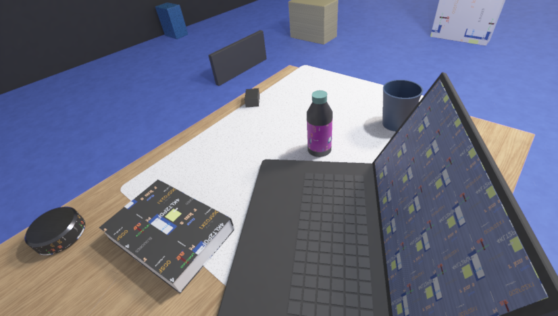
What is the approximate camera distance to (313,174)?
1.893 ft

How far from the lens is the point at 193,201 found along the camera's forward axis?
525 millimetres

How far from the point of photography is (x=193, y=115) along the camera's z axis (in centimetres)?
193.9

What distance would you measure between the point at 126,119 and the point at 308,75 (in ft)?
5.098

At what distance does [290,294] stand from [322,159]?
29.5 cm

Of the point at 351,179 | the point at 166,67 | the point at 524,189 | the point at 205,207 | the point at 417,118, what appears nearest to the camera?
the point at 417,118

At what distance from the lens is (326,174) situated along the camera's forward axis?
1.879ft

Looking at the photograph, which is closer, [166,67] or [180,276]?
[180,276]

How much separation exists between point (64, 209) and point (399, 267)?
57.8 centimetres

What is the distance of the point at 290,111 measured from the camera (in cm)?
77.1

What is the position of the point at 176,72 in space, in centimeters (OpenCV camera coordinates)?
(-86.1, -72.2, 246.6)

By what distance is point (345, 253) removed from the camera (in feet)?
1.470

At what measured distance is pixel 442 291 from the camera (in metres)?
0.305

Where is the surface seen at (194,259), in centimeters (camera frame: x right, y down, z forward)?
(-12.7, 15.2, 44.0)

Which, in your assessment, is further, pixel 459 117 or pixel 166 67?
pixel 166 67

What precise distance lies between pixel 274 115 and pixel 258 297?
467mm

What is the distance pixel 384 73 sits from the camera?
2.119 meters
